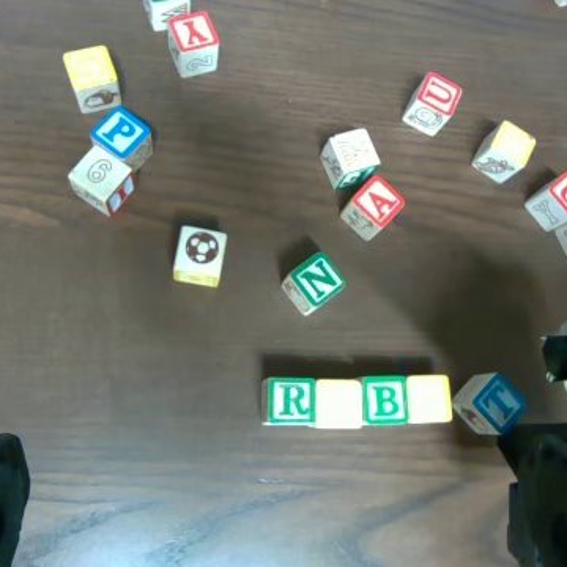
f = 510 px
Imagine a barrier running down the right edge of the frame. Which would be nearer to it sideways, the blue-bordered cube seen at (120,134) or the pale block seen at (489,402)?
the pale block
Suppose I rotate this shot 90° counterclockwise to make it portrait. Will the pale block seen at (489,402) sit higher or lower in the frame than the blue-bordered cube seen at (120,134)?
higher
